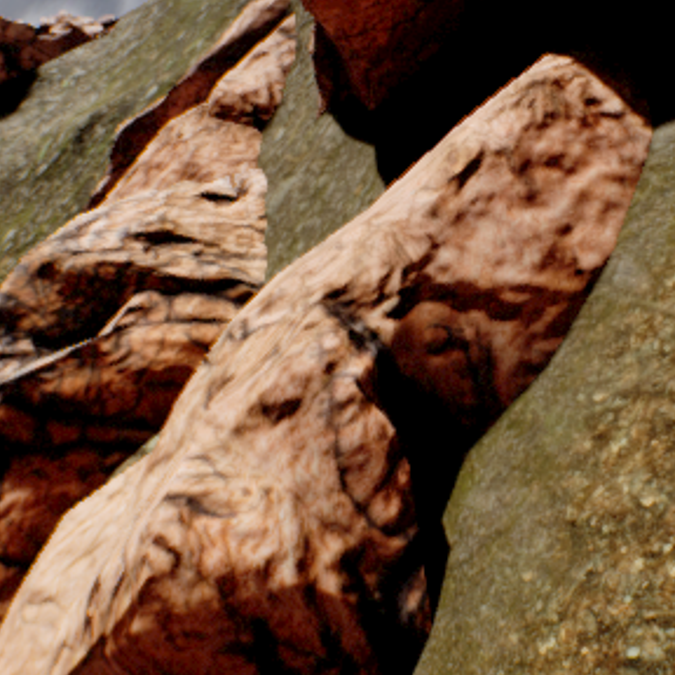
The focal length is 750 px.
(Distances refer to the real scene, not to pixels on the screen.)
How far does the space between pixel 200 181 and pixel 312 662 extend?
77.9 ft

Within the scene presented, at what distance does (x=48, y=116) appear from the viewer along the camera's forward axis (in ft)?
225

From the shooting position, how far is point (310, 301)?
1541cm

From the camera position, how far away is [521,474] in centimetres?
1240

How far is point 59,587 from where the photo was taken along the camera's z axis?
1836 cm

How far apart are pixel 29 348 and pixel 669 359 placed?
65.0 feet

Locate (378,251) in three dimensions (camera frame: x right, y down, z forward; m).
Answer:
(0.88, -1.75, 14.98)

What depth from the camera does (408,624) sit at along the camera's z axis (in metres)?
12.2

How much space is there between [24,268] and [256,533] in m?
16.5

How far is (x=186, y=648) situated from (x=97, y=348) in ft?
40.7

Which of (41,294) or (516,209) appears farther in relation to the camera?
(41,294)

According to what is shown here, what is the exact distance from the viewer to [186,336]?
76.9 feet

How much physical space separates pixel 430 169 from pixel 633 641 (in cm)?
970

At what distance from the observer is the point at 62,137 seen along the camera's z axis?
5958 centimetres

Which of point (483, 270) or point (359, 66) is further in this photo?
point (359, 66)

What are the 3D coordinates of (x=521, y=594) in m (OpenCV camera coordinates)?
(2.78, 3.75, 11.24)

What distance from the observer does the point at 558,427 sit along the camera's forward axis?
12340mm

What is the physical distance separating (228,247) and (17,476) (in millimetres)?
9209

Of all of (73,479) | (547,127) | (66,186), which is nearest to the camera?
(547,127)

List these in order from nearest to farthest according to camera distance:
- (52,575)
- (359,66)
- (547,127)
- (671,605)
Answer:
(671,605) → (547,127) → (52,575) → (359,66)

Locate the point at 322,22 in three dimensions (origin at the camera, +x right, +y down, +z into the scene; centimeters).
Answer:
(-42, -981, 2284)

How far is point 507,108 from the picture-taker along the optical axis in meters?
15.1

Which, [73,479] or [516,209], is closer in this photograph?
[516,209]
